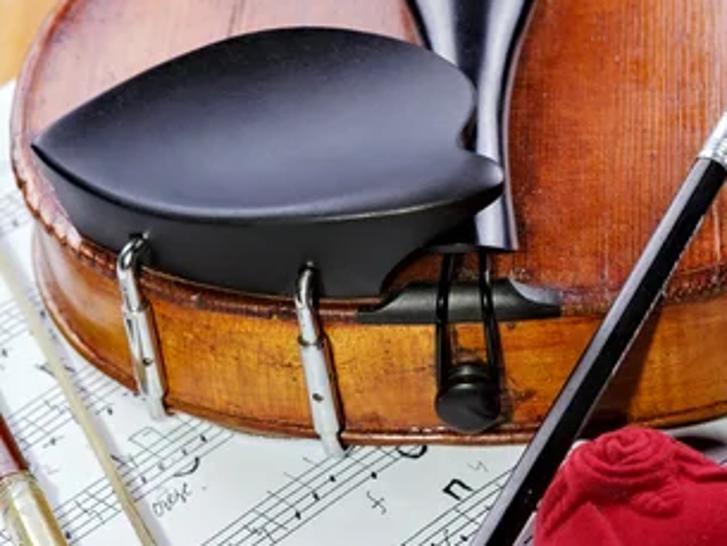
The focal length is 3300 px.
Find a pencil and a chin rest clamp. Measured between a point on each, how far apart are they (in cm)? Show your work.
Pencil: at (527, 482), depth ≈ 68.5 cm
Chin rest clamp: at (318, 368), depth ≈ 71.4 cm
Offset across the image ≈ 5.0 cm
Depth offset = 71.4 - 68.5 = 2.9 cm
Straight-line distance = √(offset across the image² + depth offset²) = √(5.0² + 2.9²) = 5.8 cm
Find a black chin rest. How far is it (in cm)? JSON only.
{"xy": [277, 158], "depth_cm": 70.4}
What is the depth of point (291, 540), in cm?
73.3
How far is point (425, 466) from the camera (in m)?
0.75
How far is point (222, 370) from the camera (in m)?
0.73
